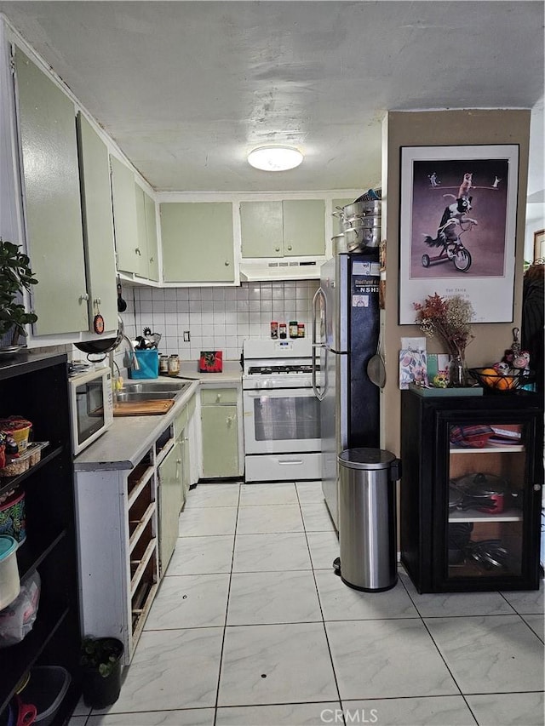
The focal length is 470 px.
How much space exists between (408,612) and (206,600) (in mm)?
956

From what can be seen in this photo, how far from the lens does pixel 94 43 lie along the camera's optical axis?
5.61ft

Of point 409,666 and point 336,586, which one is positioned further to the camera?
point 336,586

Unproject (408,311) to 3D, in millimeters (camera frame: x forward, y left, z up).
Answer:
(2465, -712, 272)

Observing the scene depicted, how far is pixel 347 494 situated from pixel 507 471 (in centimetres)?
84

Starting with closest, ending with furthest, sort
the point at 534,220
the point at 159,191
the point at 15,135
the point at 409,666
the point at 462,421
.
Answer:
the point at 15,135, the point at 409,666, the point at 462,421, the point at 159,191, the point at 534,220

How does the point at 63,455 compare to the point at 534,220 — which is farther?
the point at 534,220

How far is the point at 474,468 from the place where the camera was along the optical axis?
2512 mm

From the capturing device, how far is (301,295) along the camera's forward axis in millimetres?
4289

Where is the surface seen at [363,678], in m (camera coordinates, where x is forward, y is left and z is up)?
(1.77, -0.34, -1.19)

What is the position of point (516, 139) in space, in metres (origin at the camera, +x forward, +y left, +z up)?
(2.40, -1.24, 1.14)

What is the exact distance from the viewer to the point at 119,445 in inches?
76.9

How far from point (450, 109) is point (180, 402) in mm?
2174

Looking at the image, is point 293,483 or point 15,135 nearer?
point 15,135

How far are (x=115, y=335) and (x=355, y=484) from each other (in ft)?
4.76

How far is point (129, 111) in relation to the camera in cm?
227

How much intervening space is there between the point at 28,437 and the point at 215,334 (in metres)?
2.85

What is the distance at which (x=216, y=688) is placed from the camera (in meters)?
1.74

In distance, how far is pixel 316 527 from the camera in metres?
3.06

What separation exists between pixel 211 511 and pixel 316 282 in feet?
7.14

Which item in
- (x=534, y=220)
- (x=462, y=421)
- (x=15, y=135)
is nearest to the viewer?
(x=15, y=135)

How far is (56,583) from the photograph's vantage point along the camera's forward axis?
5.59 ft

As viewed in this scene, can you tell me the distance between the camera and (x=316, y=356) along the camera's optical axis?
3.44 meters
